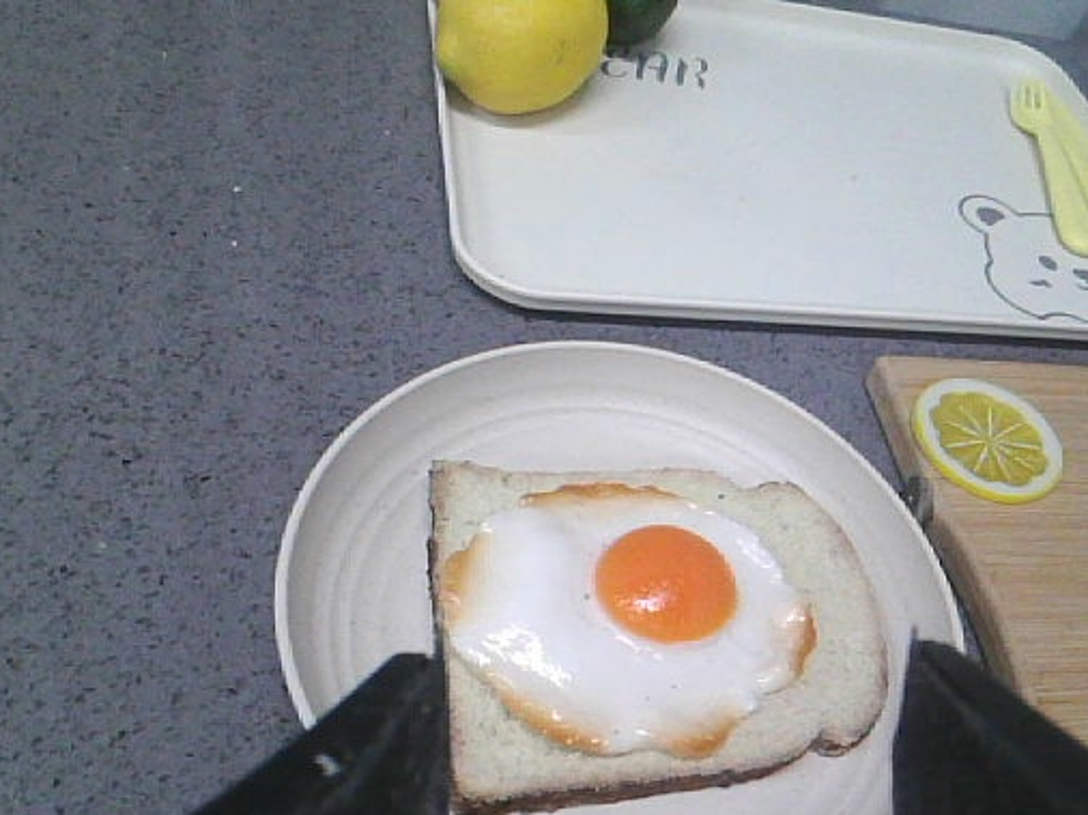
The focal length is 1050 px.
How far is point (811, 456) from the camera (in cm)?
36.1
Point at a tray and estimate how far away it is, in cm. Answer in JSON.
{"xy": [798, 162], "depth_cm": 52.2}
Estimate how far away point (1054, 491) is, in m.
0.39
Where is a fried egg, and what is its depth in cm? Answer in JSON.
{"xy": [631, 622], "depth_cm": 29.4}
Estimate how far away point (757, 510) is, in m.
0.34
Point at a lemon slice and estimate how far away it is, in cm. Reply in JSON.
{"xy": [979, 431], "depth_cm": 39.5}
